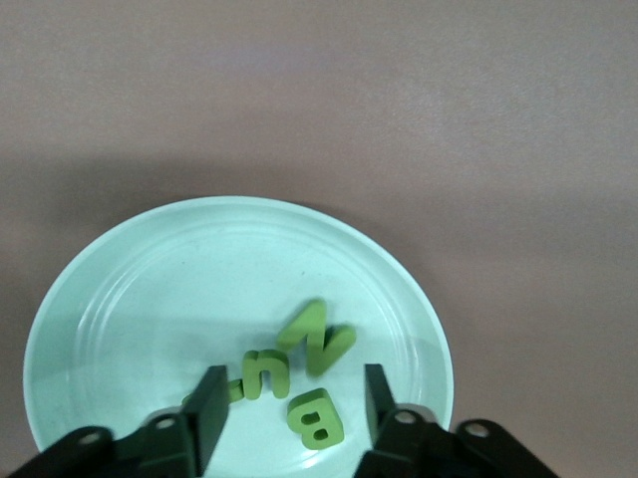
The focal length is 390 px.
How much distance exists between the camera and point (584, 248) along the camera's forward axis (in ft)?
0.650

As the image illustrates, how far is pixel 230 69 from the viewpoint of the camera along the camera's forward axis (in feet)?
0.571

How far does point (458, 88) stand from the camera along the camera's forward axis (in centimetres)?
17.9

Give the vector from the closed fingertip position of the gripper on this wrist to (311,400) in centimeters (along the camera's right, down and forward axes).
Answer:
(0.6, 2.3, 3.6)

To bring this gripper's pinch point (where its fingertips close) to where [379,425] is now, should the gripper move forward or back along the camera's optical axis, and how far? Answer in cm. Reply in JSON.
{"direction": "back", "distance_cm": 4.6}

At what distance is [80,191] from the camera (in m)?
0.185

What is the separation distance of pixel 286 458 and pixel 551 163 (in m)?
0.209

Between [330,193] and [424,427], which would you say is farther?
[330,193]

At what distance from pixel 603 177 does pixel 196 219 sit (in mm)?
198

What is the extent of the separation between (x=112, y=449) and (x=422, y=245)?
0.498 ft

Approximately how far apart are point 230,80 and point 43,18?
3.31 inches

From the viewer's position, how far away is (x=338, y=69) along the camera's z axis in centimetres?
17.5

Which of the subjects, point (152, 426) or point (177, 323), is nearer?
point (152, 426)

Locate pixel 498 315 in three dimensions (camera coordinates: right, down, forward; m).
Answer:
(0.095, 0.040, 0.206)

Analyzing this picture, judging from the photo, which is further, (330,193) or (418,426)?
(330,193)

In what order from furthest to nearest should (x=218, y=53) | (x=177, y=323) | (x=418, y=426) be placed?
(x=177, y=323), (x=218, y=53), (x=418, y=426)

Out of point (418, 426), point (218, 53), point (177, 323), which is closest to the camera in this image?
point (418, 426)

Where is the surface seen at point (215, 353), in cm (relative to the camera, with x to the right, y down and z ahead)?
(-5.4, 5.8, 19.9)

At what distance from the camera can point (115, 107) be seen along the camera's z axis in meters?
0.177

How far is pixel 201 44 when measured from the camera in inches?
6.75

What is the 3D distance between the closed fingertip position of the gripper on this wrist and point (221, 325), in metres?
0.054

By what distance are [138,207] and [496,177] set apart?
0.579 feet

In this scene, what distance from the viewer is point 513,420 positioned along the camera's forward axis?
221mm

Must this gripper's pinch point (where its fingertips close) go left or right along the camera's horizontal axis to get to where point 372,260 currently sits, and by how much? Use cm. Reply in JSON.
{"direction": "right", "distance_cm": 3.5}

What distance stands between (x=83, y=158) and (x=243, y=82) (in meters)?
0.085

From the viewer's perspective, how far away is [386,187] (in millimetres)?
188

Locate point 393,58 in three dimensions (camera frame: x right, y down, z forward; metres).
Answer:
(0.033, -0.083, 0.175)
